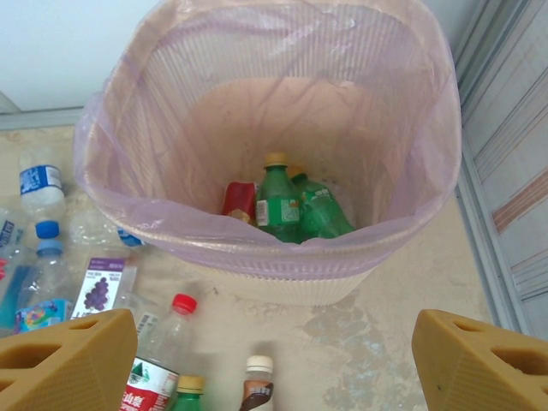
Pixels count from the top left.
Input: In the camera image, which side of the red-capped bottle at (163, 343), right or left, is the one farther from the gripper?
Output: left
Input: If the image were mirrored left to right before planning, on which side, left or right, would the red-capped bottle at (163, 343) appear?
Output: right
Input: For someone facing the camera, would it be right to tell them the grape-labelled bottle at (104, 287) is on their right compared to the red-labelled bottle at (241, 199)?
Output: yes
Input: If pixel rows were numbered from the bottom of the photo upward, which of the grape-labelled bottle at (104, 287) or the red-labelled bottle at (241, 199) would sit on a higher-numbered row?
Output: the red-labelled bottle
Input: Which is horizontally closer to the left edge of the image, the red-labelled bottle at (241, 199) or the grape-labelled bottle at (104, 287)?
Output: the grape-labelled bottle
